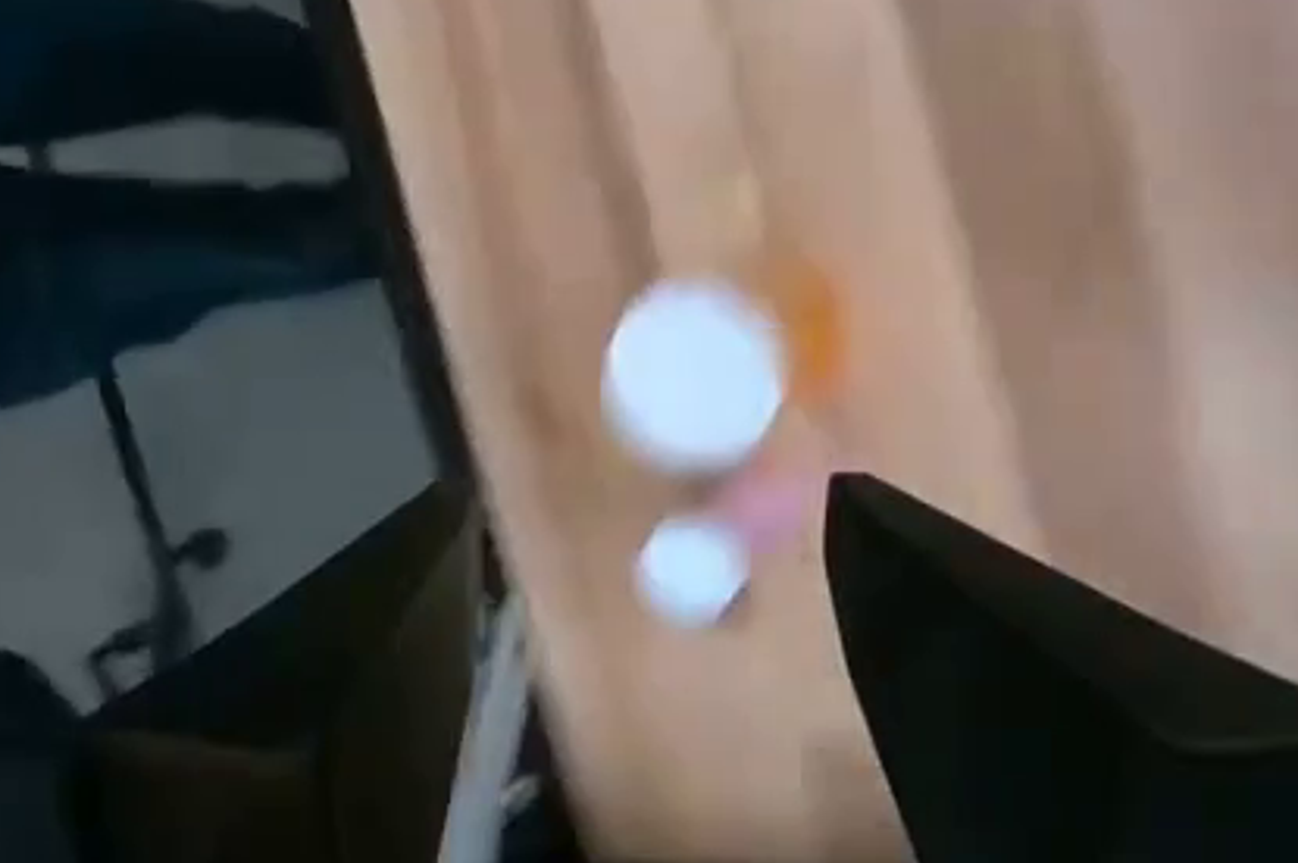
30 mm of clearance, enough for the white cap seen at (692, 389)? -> nope
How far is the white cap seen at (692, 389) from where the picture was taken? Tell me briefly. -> Roughly 251 mm.
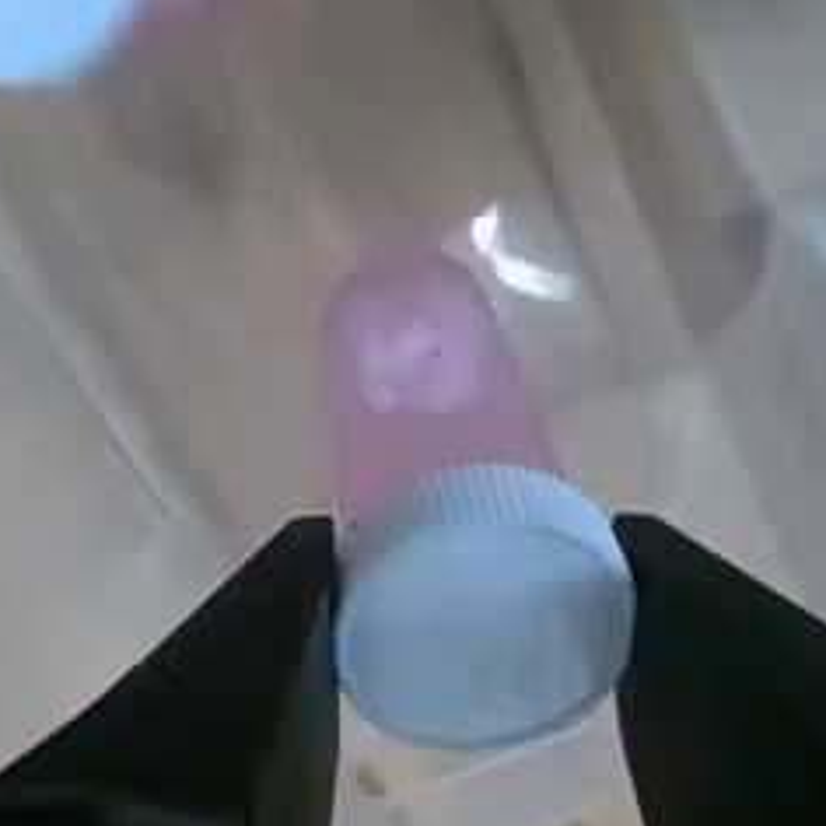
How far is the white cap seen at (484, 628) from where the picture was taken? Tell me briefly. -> Roughly 89 mm.
